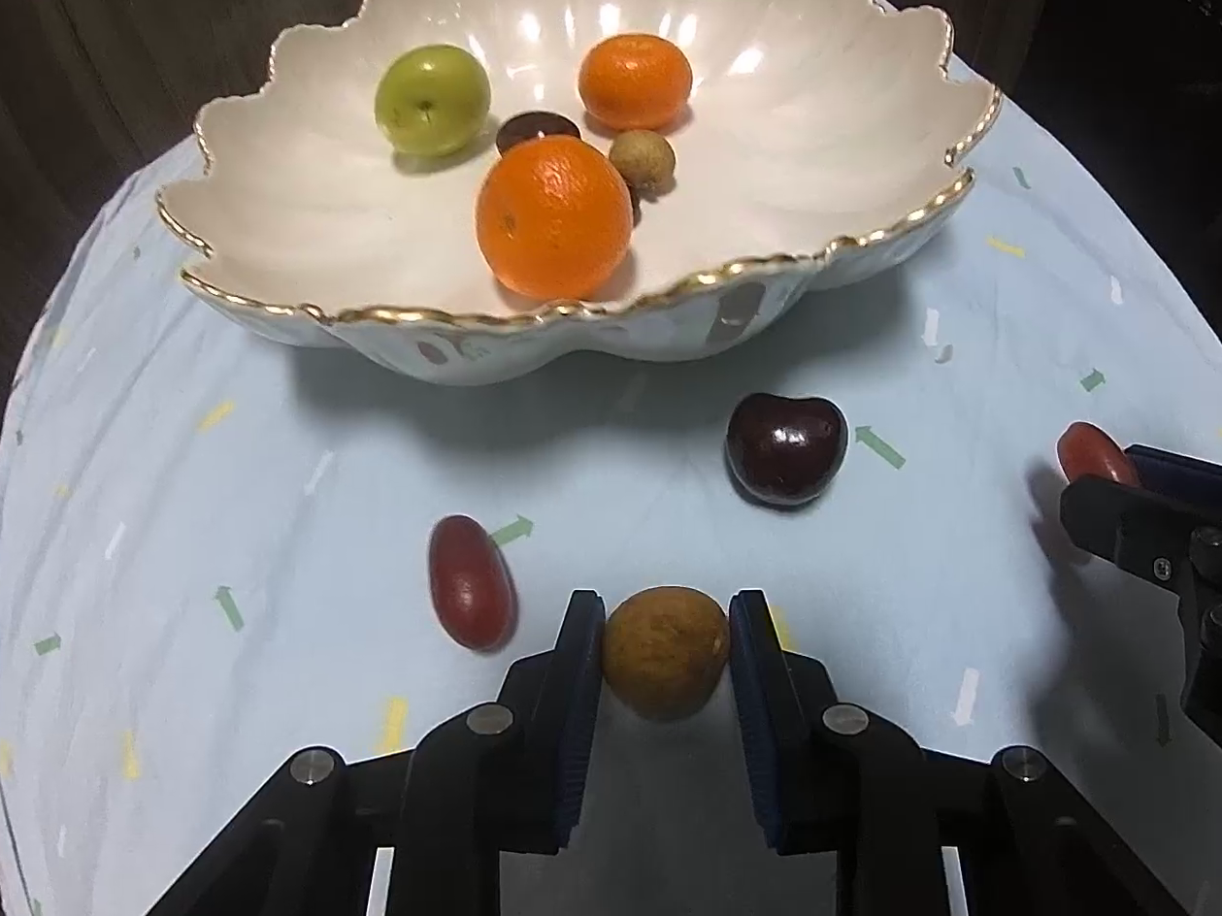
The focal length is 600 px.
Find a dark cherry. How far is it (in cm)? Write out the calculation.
Position in the image: (785, 449)
Edges: (723, 448), (844, 457)
Size in pixels = sqrt((844 - 723)^2 + (457 - 448)^2) = 121 px
Real size: about 3.0 cm
Depth = focal length * real size / size in pixels = 600 * 3.0 / 121 = 14.9 cm
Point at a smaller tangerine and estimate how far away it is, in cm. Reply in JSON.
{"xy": [637, 81], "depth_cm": 19.2}
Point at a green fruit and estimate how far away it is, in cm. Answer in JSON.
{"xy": [431, 100], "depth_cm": 18.4}
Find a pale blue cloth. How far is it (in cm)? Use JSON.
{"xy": [188, 498], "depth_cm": 14.9}
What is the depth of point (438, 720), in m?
0.126
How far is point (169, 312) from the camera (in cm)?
18.5
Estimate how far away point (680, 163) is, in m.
0.208
